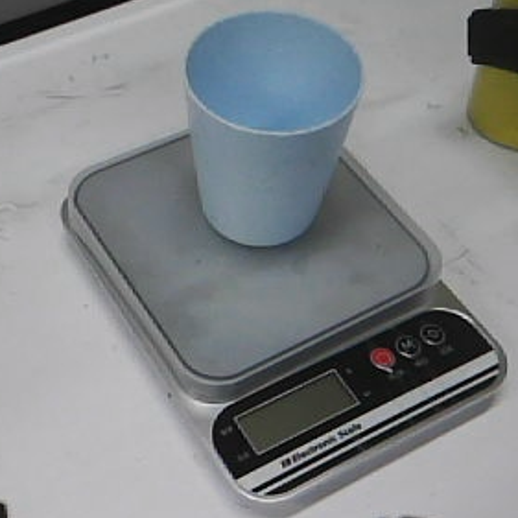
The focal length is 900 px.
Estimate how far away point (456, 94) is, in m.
0.55
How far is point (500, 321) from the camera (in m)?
0.46
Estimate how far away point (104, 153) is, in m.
0.52
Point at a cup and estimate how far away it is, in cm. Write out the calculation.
Position in the image: (275, 80)
Opposite edges: (273, 11), (273, 244)
Span in the image = 244 − 11 = 233 px
Actual span ≈ 10.1 cm
Distance = focal length × actual span ÷ span in the image = 900 × 10.1 ÷ 233 = 39.0 cm
